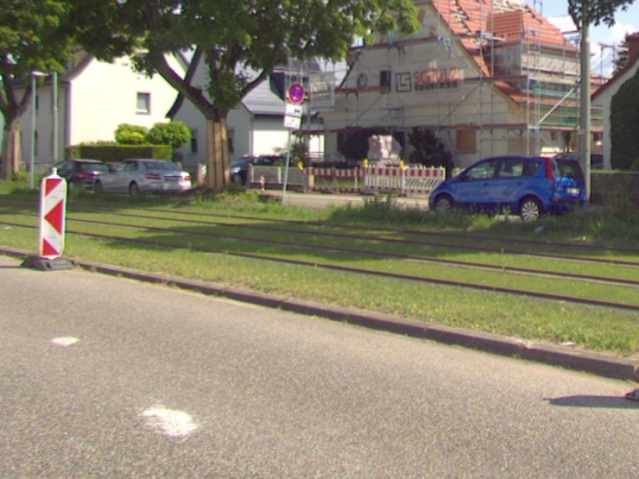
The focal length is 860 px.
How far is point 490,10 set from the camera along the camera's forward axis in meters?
42.3

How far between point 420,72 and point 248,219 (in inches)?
743

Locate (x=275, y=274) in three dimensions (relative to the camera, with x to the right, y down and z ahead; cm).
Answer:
(-52, 42, 1143)

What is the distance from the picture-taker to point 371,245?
15191 mm

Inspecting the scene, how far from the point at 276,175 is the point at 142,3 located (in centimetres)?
1607

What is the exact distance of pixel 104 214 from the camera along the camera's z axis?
25225 millimetres

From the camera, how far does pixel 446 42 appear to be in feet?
124

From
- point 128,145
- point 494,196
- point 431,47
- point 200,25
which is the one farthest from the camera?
point 128,145

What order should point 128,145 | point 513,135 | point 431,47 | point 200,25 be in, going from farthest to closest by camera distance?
1. point 128,145
2. point 431,47
3. point 513,135
4. point 200,25

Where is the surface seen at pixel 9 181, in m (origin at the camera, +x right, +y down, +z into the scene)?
(-13.44, -2.66, 41.64)

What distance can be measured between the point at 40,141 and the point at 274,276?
60.4 meters

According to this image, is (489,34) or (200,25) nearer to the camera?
(200,25)

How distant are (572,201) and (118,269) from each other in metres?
10.4

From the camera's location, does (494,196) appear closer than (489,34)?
Yes

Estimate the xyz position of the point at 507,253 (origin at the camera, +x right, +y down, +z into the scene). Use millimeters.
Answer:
(2898, 233, 13195)

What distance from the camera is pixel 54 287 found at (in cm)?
1061

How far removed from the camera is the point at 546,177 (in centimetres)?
1810

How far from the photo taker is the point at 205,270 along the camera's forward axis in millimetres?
11618

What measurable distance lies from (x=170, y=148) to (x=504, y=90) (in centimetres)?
2182

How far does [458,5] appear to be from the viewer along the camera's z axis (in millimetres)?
40673

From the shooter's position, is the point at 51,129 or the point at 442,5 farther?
the point at 51,129

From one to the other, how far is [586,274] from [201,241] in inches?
319

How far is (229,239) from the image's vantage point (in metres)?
16.5
